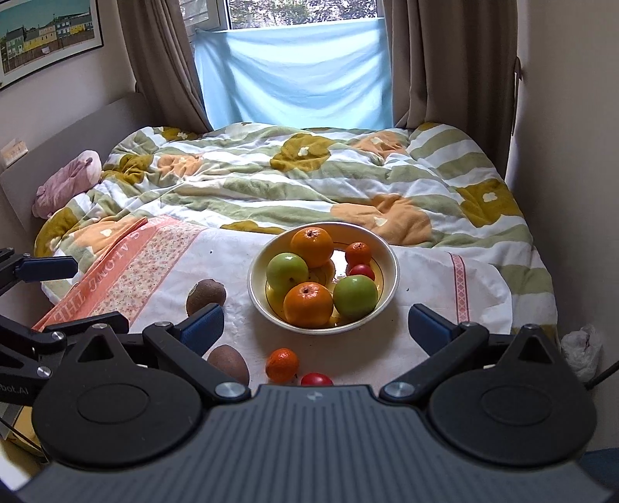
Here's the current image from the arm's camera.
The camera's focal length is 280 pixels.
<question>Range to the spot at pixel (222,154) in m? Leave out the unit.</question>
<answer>1.172</answer>
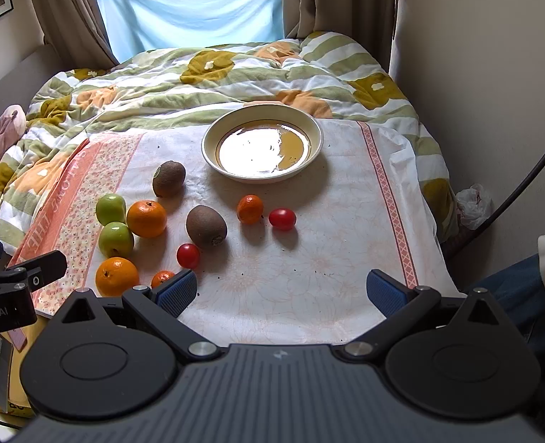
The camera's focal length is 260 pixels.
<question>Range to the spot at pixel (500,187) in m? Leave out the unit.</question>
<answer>0.579</answer>
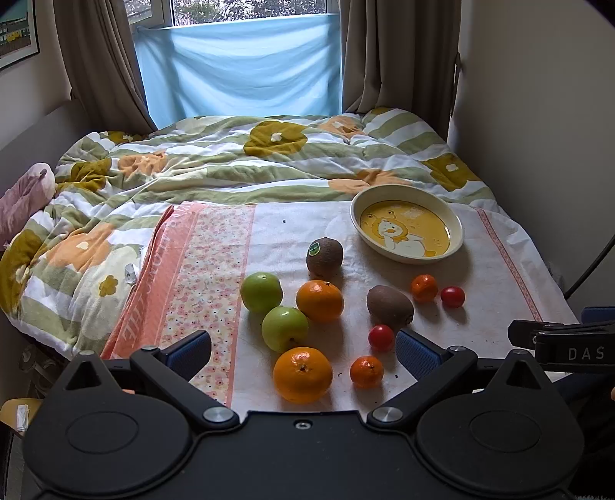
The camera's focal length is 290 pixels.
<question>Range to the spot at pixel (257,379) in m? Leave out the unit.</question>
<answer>0.306</answer>
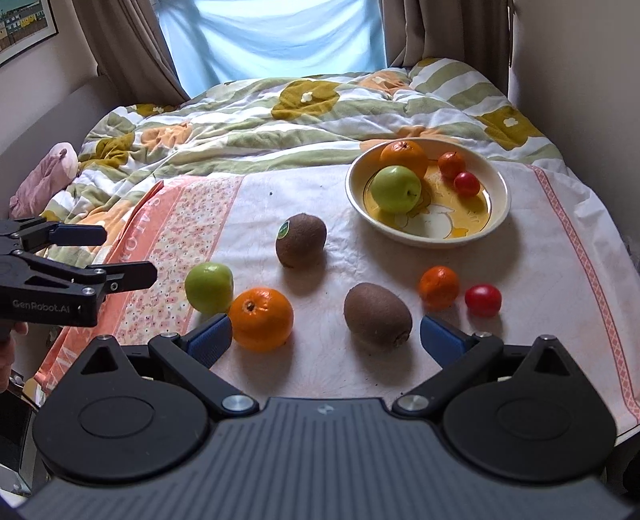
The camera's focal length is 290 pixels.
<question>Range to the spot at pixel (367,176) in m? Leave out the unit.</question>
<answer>0.375</answer>
